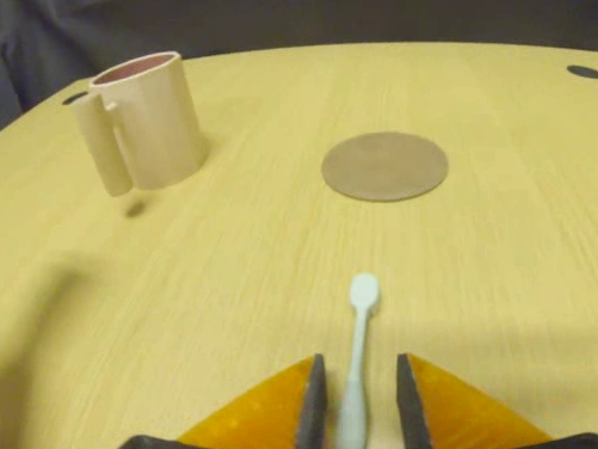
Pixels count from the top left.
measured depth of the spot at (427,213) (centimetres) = 22.4
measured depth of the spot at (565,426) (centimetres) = 10.6
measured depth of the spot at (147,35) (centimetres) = 60.5
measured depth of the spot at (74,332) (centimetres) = 19.0
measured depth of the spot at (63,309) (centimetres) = 20.5
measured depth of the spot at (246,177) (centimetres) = 28.8
